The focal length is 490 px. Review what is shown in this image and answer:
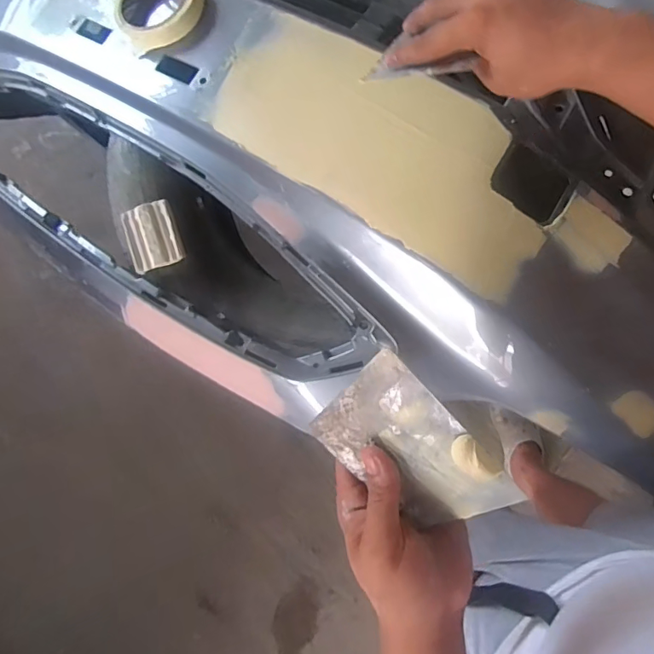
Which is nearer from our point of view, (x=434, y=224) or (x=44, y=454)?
(x=434, y=224)

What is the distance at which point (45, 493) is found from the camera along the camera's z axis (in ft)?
5.205

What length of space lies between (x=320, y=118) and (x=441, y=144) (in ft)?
0.412

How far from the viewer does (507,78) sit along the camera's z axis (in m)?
0.307

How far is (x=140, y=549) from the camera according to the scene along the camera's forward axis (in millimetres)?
1492

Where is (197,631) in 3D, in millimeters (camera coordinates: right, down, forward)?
(-315, 772, 1484)

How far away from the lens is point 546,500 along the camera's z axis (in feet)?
3.444

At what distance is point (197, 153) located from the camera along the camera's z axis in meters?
0.505

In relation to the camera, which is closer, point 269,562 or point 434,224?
point 434,224

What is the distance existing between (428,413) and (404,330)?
18.2cm

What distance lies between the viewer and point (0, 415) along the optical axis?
1559 mm

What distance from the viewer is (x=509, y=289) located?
0.425m

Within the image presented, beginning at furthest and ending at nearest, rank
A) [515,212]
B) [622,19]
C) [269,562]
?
1. [269,562]
2. [515,212]
3. [622,19]

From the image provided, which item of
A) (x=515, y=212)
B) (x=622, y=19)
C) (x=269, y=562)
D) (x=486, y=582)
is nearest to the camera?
(x=622, y=19)

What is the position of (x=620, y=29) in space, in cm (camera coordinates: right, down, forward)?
(18.6, -18.9, 26.0)

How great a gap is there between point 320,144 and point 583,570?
1.648ft

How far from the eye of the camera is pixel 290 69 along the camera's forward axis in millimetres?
479

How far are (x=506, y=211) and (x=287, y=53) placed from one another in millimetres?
281

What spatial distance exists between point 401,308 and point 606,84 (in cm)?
25.6

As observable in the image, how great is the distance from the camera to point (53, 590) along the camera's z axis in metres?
1.560

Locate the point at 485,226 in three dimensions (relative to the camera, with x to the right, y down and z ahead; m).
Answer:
(0.146, -0.092, 0.421)

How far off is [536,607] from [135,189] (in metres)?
0.599

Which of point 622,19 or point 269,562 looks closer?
point 622,19
